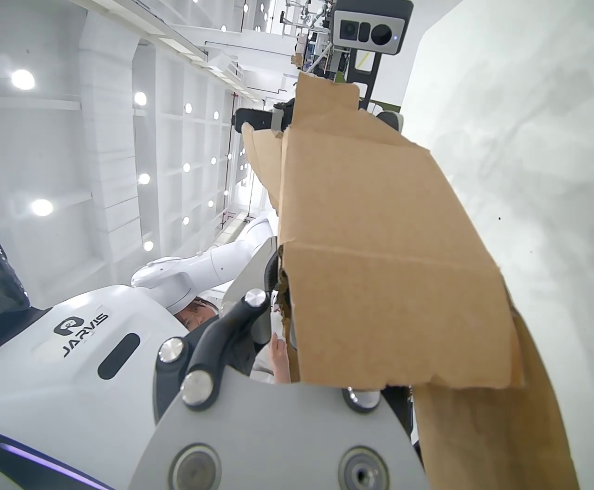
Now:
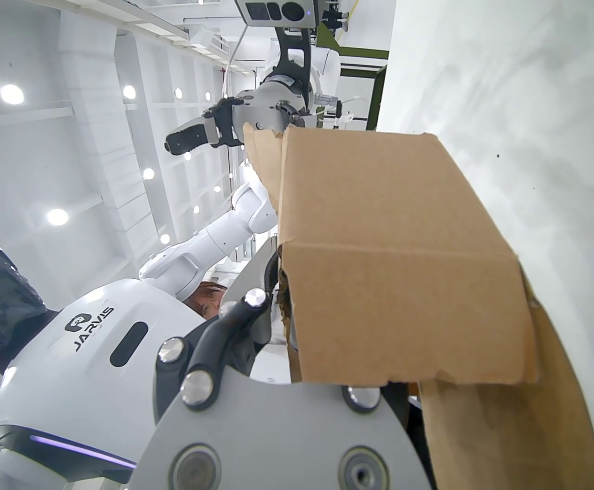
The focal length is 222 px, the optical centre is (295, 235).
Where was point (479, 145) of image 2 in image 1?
[482, 204]
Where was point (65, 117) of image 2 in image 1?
[71, 111]
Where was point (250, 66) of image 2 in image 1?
[261, 95]
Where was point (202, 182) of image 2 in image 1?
[196, 194]
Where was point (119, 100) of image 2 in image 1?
[128, 104]
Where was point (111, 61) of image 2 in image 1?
[128, 66]
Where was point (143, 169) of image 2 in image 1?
[140, 174]
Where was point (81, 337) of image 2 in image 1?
[71, 342]
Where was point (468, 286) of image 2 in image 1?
moved
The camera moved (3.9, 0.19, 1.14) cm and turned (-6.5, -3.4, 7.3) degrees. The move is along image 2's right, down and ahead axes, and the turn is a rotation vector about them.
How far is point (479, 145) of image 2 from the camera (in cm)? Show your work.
Same point in image 1: (482, 204)
Lens distortion: too large to triangulate
Depth by eye ≈ 24.1 cm
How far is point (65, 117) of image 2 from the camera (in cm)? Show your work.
Same point in image 1: (71, 111)
Lens distortion: too large to triangulate
Depth by eye ≈ 321.7 cm
